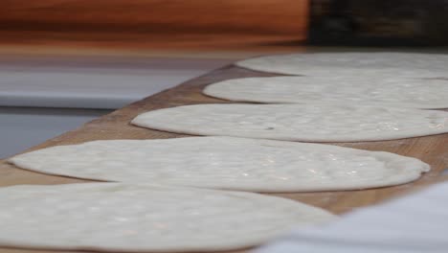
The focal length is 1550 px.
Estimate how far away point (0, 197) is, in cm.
125.1
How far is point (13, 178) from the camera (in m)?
1.339
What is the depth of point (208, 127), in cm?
158.5
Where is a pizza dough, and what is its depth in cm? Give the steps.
Pixel: (225, 163)
Endpoints: (12, 157), (426, 169)
Span in the image = √((426 − 12)² + (169 − 157)²) = 414 px
True span ≈ 37.0 cm
Distance from the camera = focal length × true span / span in the image = 1550 × 37.0 / 414 = 138.5 cm
